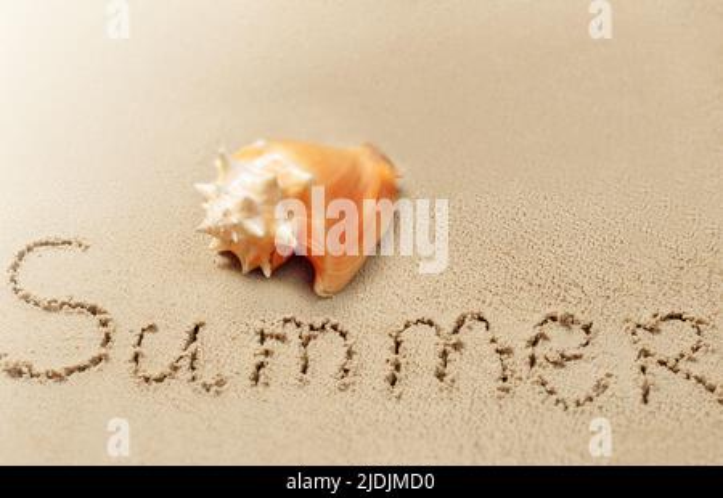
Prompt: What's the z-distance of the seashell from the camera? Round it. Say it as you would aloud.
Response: seventy-nine centimetres

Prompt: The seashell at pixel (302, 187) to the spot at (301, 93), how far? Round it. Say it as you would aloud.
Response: fifteen centimetres

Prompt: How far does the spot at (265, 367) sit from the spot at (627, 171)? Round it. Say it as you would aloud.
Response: twenty-four centimetres

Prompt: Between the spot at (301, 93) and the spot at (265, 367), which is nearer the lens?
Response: the spot at (265, 367)

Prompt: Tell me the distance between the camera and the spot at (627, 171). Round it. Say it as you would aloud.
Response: eighty-five centimetres

